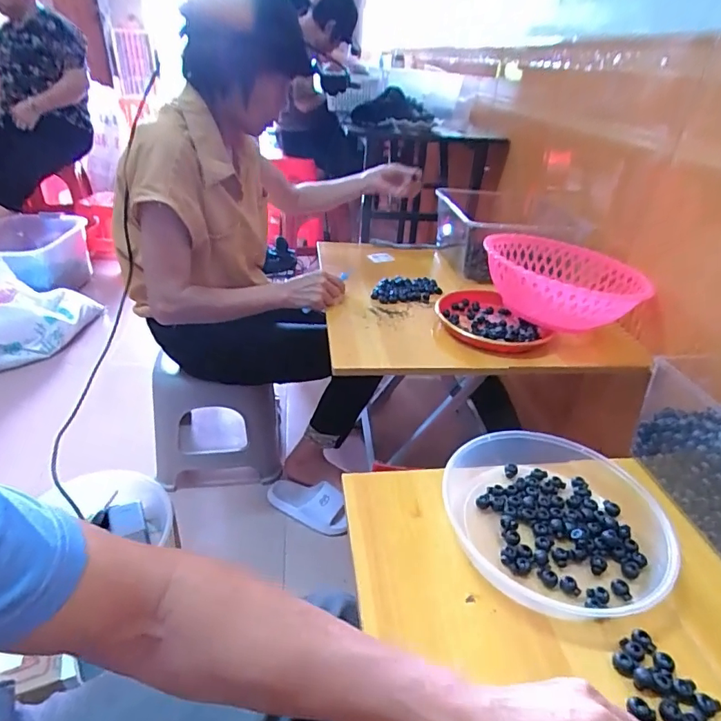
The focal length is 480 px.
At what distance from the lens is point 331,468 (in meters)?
1.227

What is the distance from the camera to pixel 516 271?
0.846m

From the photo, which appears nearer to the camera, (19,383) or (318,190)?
(318,190)

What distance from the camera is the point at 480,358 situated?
84.8 centimetres

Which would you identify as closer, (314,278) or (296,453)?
(314,278)

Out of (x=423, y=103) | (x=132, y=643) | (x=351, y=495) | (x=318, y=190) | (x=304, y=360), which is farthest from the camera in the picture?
(x=423, y=103)

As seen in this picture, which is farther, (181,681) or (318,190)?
(318,190)

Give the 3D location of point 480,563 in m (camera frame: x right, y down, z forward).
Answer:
(0.115, 0.194, 0.459)

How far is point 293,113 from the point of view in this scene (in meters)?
2.546

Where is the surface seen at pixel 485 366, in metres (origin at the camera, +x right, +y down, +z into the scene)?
(0.215, 0.010, 0.826)

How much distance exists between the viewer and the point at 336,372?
798 millimetres

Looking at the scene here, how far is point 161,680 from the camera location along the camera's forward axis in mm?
322

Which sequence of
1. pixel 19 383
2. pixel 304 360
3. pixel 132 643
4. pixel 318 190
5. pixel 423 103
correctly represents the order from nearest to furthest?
pixel 132 643 < pixel 304 360 < pixel 318 190 < pixel 19 383 < pixel 423 103

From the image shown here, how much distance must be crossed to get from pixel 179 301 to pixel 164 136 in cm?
26.7

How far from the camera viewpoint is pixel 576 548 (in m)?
0.497

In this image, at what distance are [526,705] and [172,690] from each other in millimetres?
237

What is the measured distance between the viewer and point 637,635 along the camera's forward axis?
42.5cm

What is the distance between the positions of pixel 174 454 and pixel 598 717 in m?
1.056

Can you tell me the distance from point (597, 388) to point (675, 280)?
0.330m

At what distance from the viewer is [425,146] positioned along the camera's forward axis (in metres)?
1.685

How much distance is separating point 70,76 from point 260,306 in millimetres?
1806

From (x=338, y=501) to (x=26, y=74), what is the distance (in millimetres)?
2307

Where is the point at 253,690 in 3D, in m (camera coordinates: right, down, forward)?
(-0.071, 0.219, 0.319)
